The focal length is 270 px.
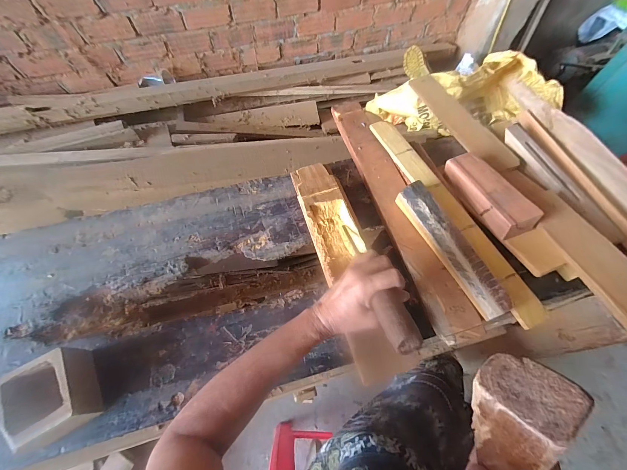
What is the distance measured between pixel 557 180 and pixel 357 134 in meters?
0.397

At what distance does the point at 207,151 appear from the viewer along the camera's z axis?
2.942ft

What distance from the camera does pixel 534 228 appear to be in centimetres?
46.5

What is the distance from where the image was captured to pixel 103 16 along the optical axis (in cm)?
100.5

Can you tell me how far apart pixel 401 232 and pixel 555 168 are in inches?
13.05

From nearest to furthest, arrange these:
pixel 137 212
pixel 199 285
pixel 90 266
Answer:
pixel 90 266 < pixel 137 212 < pixel 199 285

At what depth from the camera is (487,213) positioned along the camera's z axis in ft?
1.573

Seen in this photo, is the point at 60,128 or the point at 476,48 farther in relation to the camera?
the point at 476,48

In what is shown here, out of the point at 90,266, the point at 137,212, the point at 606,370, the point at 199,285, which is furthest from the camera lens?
the point at 606,370

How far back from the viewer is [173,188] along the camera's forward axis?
90.4 centimetres

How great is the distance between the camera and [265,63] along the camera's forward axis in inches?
51.48

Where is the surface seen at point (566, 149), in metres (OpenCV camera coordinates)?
(0.518, -0.175, 0.562)

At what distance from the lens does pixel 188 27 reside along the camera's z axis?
3.615 feet

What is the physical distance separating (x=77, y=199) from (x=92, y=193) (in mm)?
48

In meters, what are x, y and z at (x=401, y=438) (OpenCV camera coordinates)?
(0.144, 0.335, 0.450)

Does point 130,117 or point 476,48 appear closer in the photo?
point 130,117

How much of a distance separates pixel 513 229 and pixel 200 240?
1.796 ft

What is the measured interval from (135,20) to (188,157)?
64.2 cm

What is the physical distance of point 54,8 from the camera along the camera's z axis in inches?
37.51

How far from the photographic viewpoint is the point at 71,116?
3.337 feet

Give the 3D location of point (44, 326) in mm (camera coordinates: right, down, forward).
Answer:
(-458, 156, 468)

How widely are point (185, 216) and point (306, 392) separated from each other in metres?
0.450

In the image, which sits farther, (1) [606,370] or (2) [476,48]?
(2) [476,48]
